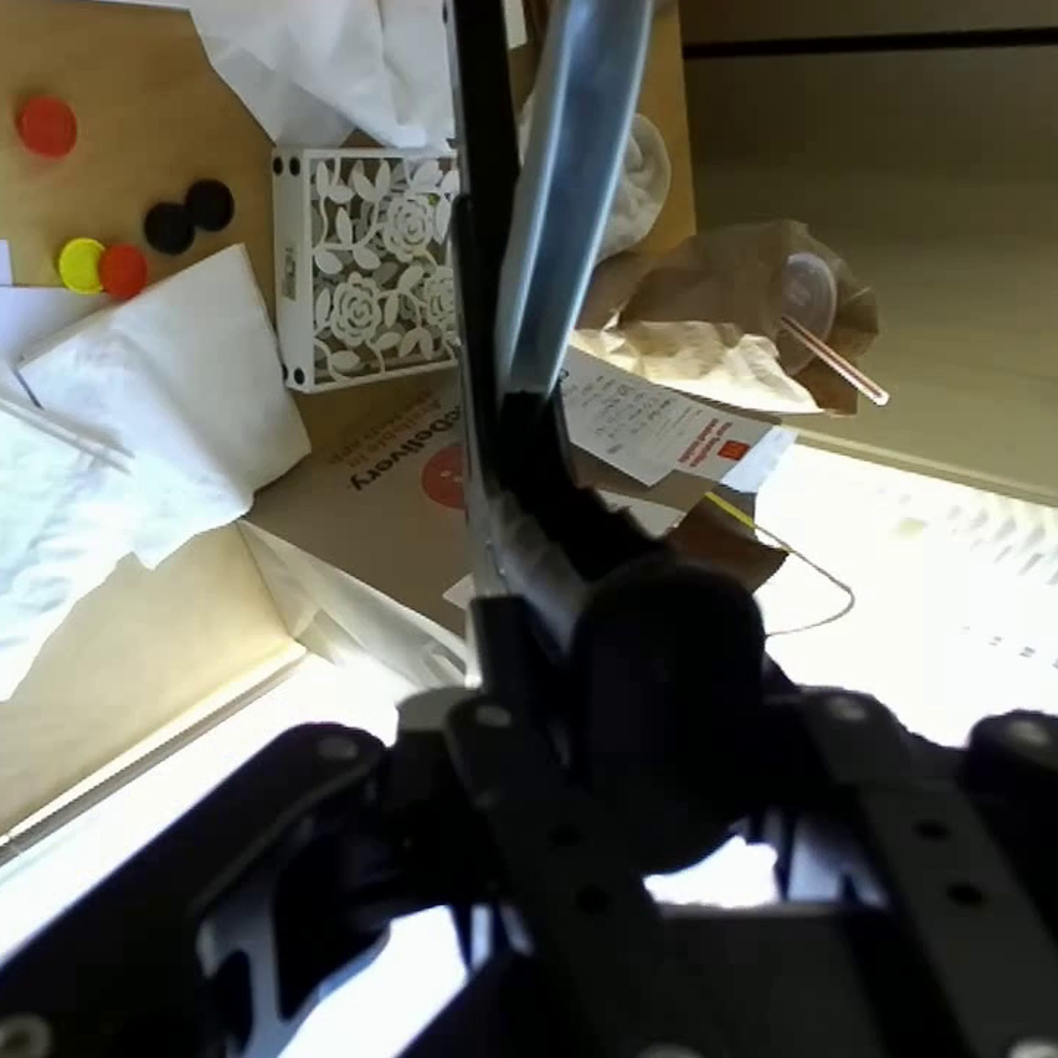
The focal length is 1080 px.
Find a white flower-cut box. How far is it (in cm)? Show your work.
Location: (363, 200)
Edges: (366, 150), (366, 382)
Span in the image = 382 − 150 = 232 px
Actual span ≈ 15.3 cm
Depth = focal length × actual span / span in the image = 1080 × 15.3 / 232 = 71.2 cm
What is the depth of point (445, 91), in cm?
70.8
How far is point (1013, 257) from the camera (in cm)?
123.3
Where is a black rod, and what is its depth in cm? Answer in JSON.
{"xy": [754, 49], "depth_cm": 143.8}
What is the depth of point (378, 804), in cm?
11.9
